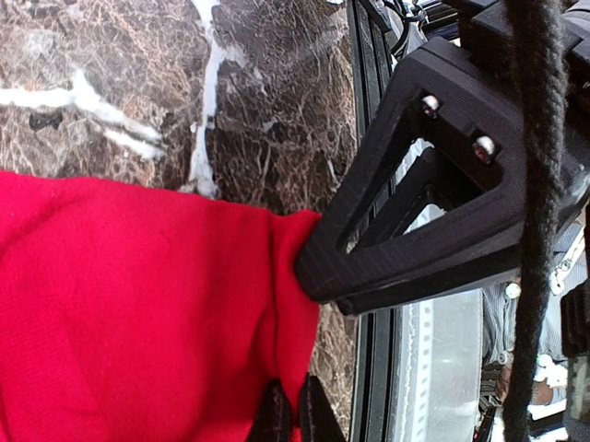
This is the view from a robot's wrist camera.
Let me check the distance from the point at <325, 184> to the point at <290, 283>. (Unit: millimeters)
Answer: 60 millimeters.
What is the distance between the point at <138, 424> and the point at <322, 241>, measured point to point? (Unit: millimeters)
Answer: 67 millimeters.
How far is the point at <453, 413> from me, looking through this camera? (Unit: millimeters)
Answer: 281 millimeters.
